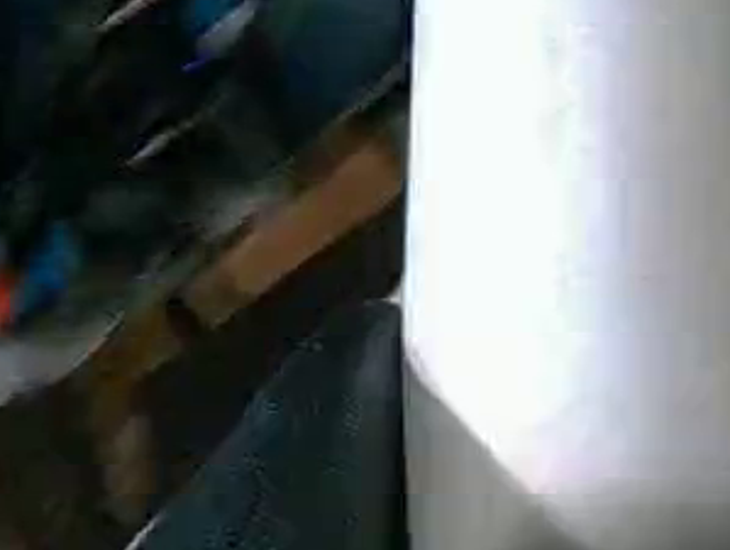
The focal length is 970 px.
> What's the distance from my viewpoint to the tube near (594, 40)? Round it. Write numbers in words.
Nine centimetres
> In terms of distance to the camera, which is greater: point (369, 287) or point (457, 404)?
Point (369, 287)
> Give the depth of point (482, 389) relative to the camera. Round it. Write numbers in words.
Eight centimetres
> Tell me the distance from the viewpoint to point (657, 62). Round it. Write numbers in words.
Eight centimetres
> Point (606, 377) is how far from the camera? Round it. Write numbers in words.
Eight centimetres
